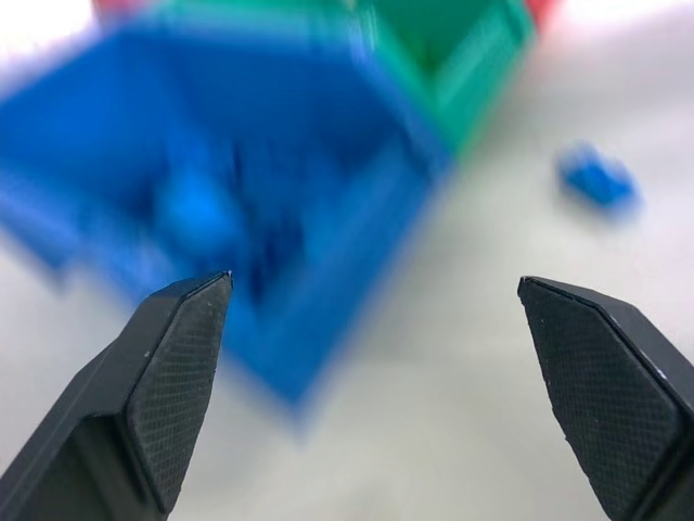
Input: how much behind pixel x=399, y=117 is pixel x=475, y=67
Use millimeters.
Output: About 40 millimetres
Input: Assess if pixel x=627, y=452 is at a larger distance from the camera than pixel x=612, y=214.
Output: No
Input: How far does the camera sit from pixel x=52, y=63 in millimeters?
Output: About 181 millimetres
Input: For pixel x=560, y=204 and pixel x=608, y=330, which is farther from the camera?
Output: Pixel x=560, y=204
